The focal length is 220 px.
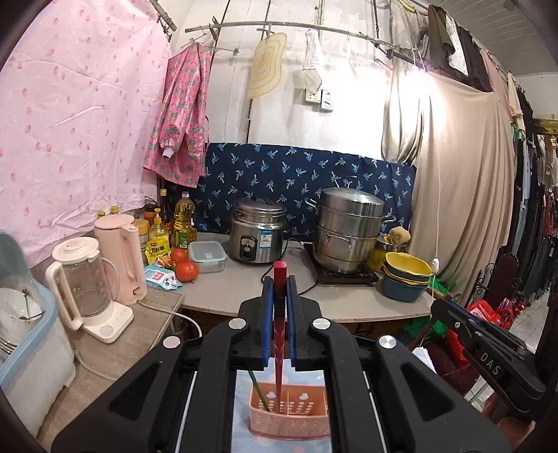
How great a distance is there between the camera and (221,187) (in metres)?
1.12

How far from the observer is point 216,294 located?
692 mm

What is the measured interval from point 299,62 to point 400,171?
0.88m

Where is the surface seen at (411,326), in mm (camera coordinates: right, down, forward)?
(650, 495, 826)

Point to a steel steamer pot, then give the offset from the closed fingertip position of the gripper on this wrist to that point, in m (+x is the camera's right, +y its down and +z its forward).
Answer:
(349,233), offset (0.266, -0.005, 0.657)

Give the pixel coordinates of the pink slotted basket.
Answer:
[289, 415]

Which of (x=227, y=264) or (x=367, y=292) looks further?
(x=227, y=264)

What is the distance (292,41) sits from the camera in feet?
3.14

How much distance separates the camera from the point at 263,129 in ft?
3.70

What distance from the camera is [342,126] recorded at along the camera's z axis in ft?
3.71

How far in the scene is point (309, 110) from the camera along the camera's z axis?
3.618 feet

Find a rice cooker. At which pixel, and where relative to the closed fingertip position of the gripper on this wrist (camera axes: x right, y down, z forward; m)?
(260, 235), offset (-0.077, 0.004, 0.745)

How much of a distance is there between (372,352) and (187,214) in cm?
95.6

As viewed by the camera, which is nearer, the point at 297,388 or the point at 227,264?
the point at 297,388

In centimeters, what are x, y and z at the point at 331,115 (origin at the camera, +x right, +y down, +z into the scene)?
(30.5, -64.5, 111.3)

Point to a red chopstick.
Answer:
(279,335)

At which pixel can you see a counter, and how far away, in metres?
(244, 289), 0.748 metres

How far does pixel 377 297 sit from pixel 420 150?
0.79m

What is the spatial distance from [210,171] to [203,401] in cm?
115.9

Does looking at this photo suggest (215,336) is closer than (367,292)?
Yes

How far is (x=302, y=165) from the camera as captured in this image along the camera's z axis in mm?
1079

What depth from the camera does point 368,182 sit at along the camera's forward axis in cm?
110.3

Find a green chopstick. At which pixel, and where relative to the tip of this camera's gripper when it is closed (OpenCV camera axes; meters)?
(258,392), offset (-0.034, 0.248, 0.154)
